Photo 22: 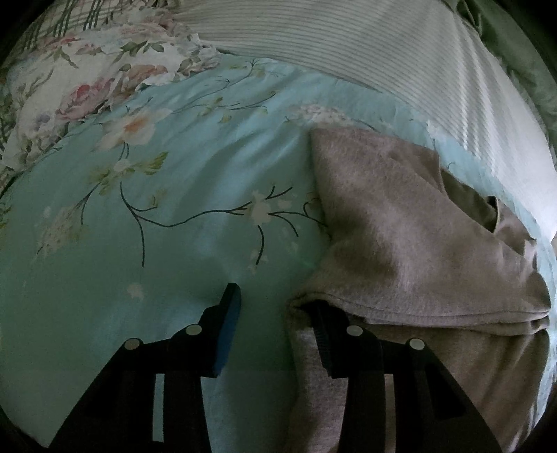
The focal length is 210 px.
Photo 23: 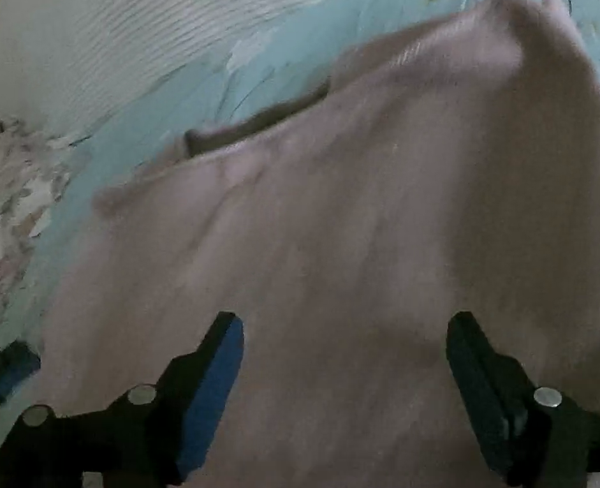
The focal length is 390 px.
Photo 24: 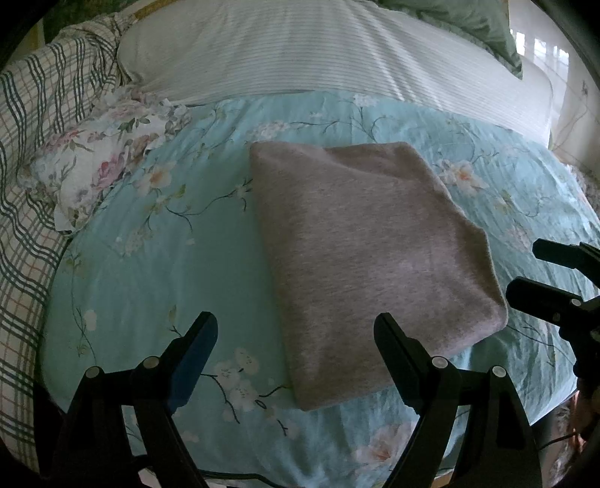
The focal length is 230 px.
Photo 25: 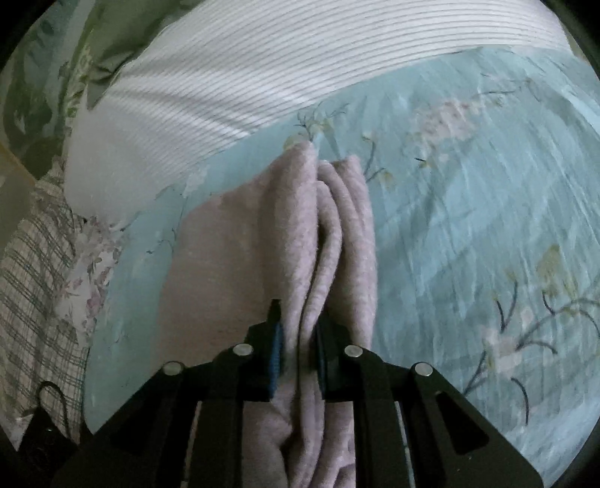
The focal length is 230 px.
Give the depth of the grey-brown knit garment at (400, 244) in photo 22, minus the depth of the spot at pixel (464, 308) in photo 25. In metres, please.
0.02 m.
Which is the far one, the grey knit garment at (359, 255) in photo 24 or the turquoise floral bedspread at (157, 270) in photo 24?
The turquoise floral bedspread.
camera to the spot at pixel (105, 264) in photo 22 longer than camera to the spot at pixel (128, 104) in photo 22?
Nope.
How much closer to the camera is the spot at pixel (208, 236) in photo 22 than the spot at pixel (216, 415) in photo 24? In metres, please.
0.02 m.
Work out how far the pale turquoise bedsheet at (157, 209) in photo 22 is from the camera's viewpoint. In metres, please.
Approx. 0.15 m.
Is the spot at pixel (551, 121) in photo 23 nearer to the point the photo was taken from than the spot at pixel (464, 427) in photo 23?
Nope.
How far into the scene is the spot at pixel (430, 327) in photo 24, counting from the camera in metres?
Approx. 0.17 m.
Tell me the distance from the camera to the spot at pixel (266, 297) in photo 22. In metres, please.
Approx. 0.13 m.
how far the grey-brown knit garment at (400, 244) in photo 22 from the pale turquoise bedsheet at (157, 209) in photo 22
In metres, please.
Approx. 0.18 m.
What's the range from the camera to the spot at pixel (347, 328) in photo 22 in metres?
Approx. 0.08 m.
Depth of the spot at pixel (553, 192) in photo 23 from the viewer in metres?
Approx. 0.14 m.
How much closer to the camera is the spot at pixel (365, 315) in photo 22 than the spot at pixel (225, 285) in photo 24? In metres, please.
0.15 m.
